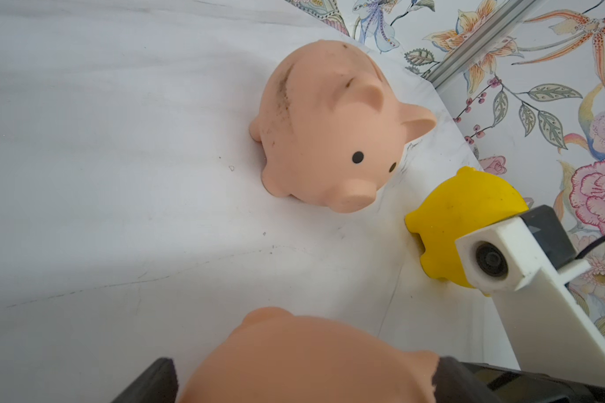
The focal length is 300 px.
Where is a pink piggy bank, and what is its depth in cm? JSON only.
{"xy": [332, 126], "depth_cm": 17.4}
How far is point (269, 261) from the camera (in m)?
0.200
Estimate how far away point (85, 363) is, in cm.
12.2
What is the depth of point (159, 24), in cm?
24.0
